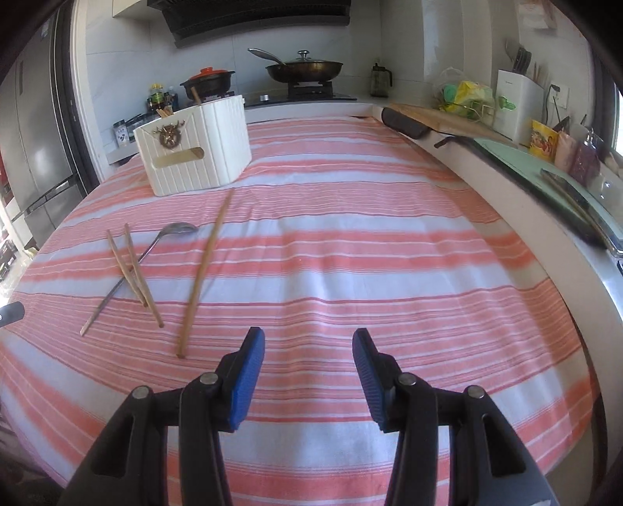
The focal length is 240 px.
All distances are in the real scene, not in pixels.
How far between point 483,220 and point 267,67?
969mm

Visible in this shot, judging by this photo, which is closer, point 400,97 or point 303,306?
point 303,306

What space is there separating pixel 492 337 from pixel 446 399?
0.107 meters

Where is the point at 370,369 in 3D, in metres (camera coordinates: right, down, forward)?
(0.024, 0.038, 0.083)

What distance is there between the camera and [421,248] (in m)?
0.200

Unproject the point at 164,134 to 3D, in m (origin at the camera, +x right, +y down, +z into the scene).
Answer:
(-0.199, -0.188, 0.250)

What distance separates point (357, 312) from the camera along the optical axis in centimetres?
15.9

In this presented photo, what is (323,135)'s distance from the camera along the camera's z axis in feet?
1.550

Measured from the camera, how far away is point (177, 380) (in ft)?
0.411

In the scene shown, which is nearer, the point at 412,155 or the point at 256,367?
the point at 256,367

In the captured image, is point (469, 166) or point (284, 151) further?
point (284, 151)

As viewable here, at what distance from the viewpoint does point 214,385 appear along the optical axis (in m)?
0.069

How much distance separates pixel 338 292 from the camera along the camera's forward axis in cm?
17.1

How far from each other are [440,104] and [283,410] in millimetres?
973

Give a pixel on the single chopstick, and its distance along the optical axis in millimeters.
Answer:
(205, 269), 197 millimeters

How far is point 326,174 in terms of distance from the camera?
1.033 ft

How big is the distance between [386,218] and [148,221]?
0.298 metres

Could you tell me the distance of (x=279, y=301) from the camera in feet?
0.556
